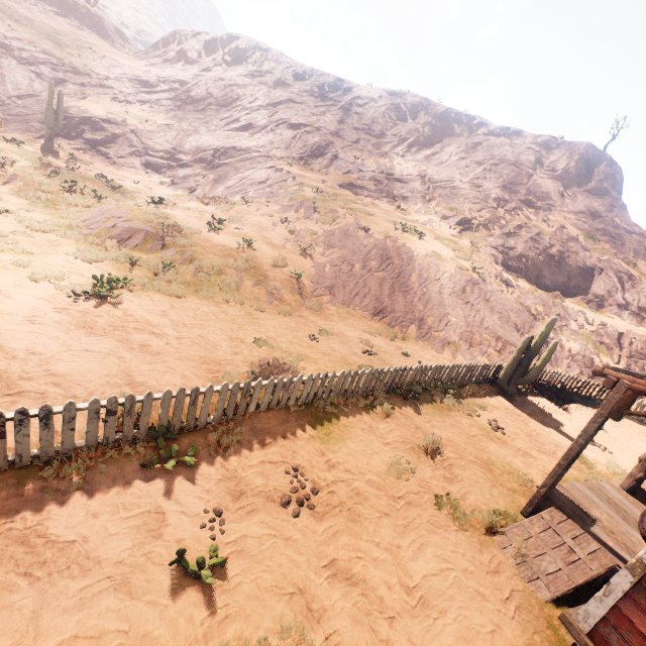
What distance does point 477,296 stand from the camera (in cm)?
1725

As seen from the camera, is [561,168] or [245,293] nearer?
[245,293]

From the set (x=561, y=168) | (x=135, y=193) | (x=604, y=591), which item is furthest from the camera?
(x=561, y=168)

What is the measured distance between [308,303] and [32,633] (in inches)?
453

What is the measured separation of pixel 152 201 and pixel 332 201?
1117cm

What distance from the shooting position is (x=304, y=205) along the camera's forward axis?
2108cm

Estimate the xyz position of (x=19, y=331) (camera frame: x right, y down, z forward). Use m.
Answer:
(-6.25, 0.18, 6.66)

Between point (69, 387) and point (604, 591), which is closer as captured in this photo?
point (604, 591)

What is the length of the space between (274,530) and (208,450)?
1812mm

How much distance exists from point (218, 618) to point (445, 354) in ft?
40.6

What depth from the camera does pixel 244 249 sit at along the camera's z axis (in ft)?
48.9

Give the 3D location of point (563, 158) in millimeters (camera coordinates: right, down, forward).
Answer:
(28485, -19408, 38219)

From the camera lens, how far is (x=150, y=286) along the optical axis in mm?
10656

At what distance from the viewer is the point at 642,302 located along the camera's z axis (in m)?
23.4

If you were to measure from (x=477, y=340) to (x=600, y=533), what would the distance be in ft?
32.7

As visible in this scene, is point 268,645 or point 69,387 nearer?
point 268,645

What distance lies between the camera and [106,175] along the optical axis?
25953 mm

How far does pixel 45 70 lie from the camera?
1352 inches

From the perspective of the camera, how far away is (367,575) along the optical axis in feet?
15.6

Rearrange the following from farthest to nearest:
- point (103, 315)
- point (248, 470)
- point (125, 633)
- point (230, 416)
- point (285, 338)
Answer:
point (285, 338), point (103, 315), point (230, 416), point (248, 470), point (125, 633)

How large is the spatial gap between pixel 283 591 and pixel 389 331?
11.4m

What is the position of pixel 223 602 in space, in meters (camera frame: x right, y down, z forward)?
(-1.19, 3.35, 3.88)

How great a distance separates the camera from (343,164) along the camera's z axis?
105 feet
